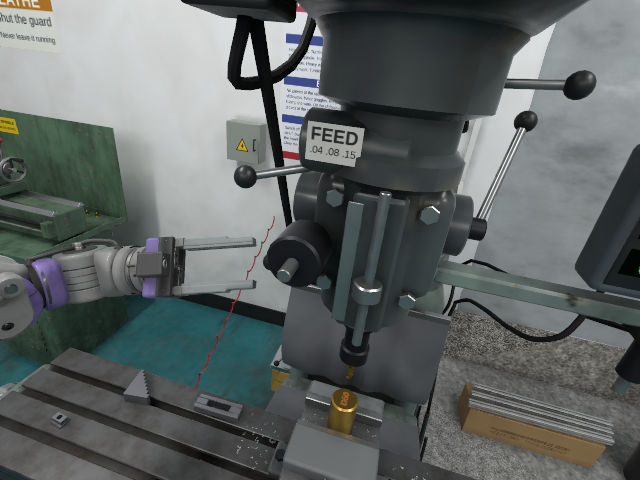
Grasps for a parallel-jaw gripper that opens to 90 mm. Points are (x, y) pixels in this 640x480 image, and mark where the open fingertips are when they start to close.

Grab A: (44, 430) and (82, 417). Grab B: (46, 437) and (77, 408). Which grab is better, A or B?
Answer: B

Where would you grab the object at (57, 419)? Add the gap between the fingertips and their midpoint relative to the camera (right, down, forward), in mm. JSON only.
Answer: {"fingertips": [[44, 429], [76, 412]], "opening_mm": 52, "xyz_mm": [-507, 354, 653]}

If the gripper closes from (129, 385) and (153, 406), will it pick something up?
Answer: Yes

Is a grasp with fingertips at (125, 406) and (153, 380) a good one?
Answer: Yes

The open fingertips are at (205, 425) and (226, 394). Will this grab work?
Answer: Yes

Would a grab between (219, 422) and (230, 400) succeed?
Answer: Yes

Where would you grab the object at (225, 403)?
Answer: [[211, 422], [224, 397]]

